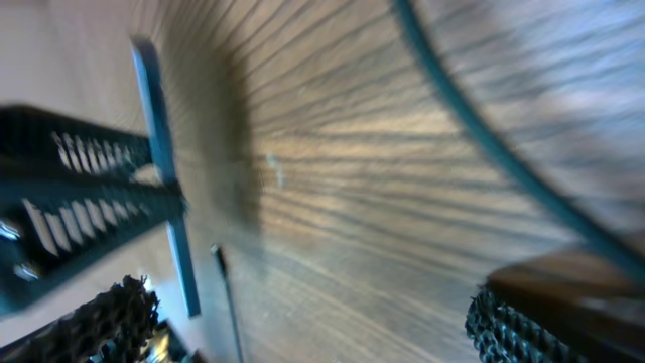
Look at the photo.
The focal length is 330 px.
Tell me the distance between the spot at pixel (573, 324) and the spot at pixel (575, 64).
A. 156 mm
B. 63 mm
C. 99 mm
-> B. 63 mm
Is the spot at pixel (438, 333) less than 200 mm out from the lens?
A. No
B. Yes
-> B. Yes
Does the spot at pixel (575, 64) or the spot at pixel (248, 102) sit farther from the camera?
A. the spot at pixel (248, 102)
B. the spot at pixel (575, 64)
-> A. the spot at pixel (248, 102)
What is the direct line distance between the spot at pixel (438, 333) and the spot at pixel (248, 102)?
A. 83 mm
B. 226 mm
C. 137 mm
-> C. 137 mm
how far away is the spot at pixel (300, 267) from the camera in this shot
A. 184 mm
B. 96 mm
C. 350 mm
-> A. 184 mm
